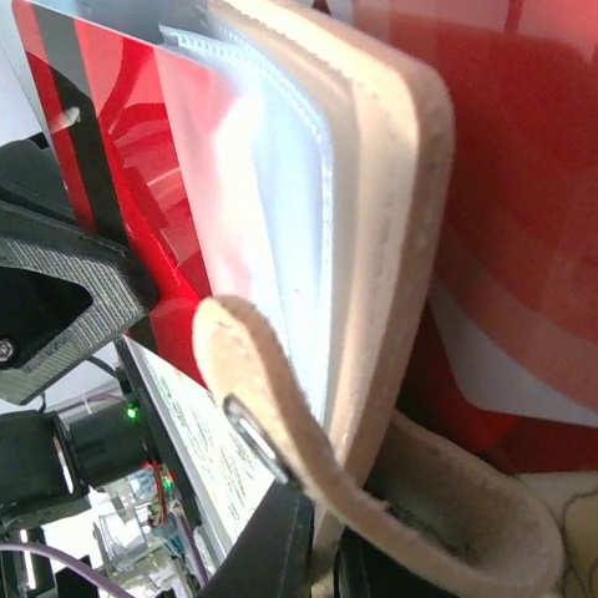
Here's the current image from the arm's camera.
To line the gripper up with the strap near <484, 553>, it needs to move 0.018 metres to the right.
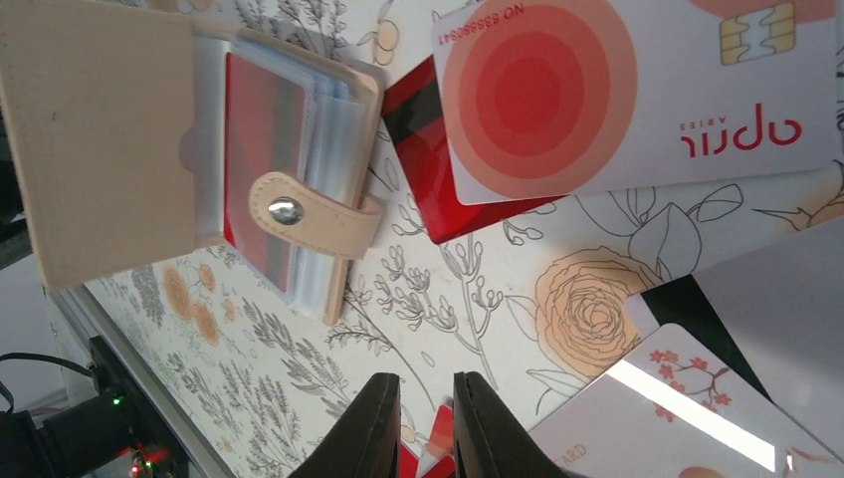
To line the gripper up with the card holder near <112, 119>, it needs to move 0.114 metres to the left.
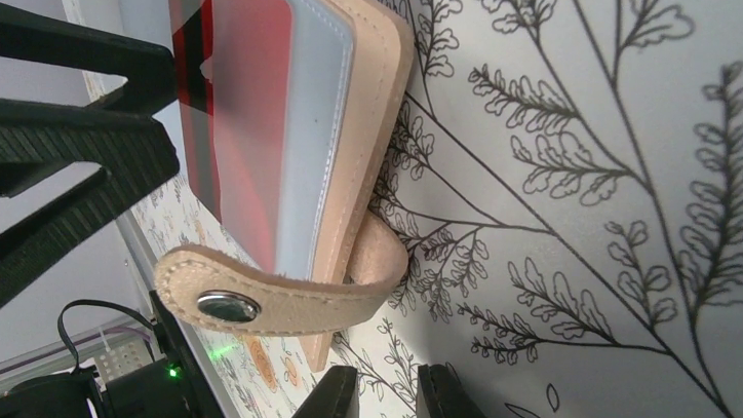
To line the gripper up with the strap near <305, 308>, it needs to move 0.014 metres to the left.
